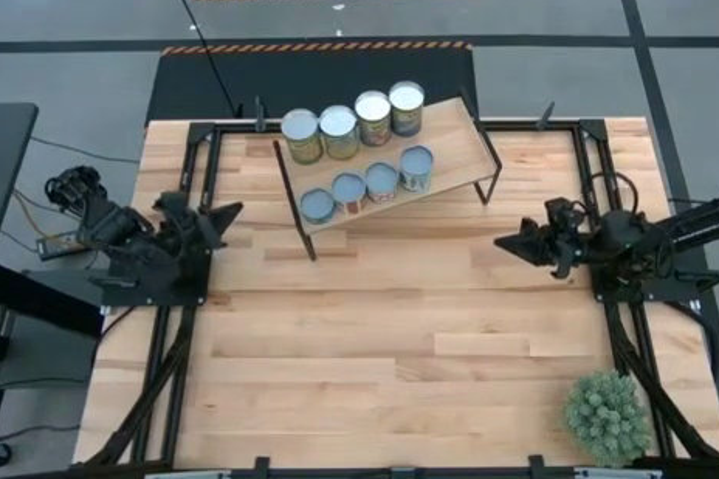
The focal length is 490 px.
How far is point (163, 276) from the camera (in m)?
0.78
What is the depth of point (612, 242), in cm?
78.6
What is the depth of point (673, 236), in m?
0.82
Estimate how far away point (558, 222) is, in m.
0.82
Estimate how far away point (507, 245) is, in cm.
84.0
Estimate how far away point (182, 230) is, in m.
0.86
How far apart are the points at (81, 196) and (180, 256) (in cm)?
20.6
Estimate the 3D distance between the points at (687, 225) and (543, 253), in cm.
23.7
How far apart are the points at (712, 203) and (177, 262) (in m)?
0.93
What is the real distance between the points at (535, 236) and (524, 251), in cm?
3.4
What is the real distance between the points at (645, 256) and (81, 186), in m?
1.00
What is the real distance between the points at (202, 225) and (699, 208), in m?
0.81
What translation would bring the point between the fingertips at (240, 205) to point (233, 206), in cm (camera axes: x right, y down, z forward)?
-0.9, 0.3, -1.7
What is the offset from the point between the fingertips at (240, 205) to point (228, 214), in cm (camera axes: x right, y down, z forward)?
-1.5, 1.7, -2.4
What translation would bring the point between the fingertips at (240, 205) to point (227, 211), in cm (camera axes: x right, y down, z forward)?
-1.8, 1.1, -2.6
